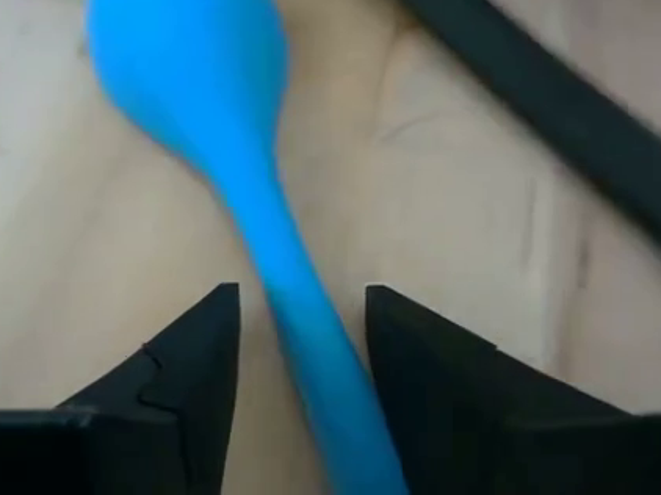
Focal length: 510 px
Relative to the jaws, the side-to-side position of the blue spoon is one inch left.
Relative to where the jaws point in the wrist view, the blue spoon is two inches up.
